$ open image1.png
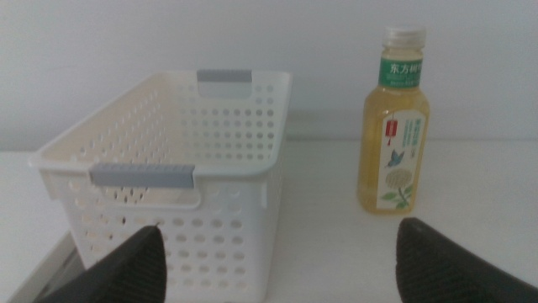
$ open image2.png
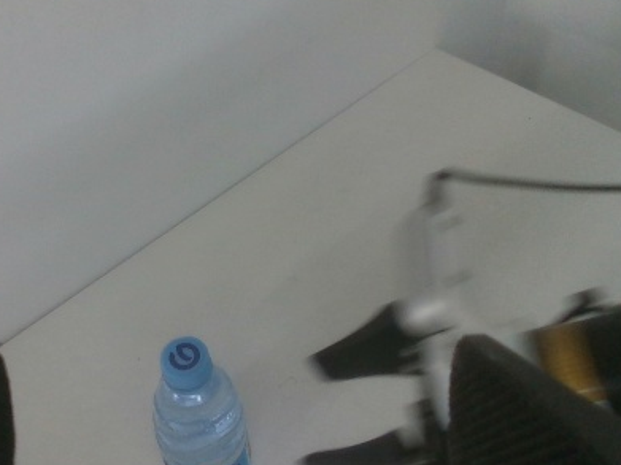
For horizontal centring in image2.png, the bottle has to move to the right.
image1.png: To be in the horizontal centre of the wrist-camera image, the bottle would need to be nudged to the left.
